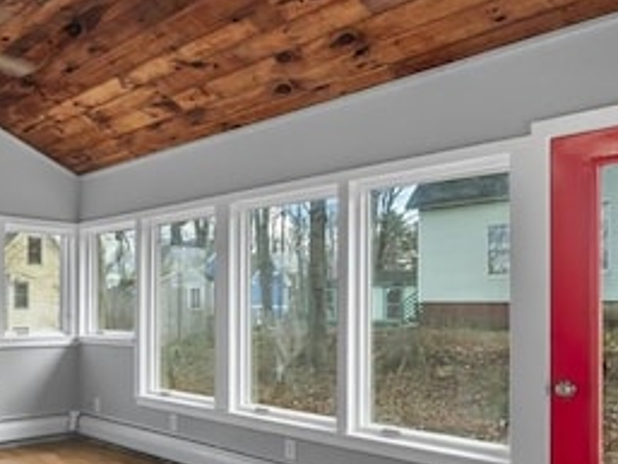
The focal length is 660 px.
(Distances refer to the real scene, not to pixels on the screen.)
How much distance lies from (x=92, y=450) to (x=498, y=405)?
10.9 ft

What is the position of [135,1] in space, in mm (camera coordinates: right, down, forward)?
(-961, -1249, 3634)

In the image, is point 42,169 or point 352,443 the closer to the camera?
point 352,443

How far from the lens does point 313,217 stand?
4563mm

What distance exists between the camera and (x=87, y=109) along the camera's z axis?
4.95 m

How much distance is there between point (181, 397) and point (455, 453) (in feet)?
7.61

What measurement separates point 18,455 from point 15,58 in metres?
3.13

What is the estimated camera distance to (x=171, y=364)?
5398mm

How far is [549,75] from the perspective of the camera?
11.8 ft

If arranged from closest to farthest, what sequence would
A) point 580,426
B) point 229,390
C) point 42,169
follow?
point 580,426 < point 229,390 < point 42,169

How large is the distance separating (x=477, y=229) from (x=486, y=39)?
3.10 ft

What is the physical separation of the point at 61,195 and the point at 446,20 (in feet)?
12.7

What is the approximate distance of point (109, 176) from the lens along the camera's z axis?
588 cm

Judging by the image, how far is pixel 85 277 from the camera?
6085mm

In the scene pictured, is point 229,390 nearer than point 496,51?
No

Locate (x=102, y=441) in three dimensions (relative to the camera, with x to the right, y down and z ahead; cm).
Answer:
(-186, 189, 561)

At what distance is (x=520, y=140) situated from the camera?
3640 millimetres

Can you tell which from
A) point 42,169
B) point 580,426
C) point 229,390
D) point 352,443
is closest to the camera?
point 580,426

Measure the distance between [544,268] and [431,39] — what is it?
4.08 ft

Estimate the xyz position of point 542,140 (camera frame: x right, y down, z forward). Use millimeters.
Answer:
(1027, -404, 3582)

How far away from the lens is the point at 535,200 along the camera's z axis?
3577 millimetres

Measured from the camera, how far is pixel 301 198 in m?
4.56

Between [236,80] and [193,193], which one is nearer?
[236,80]
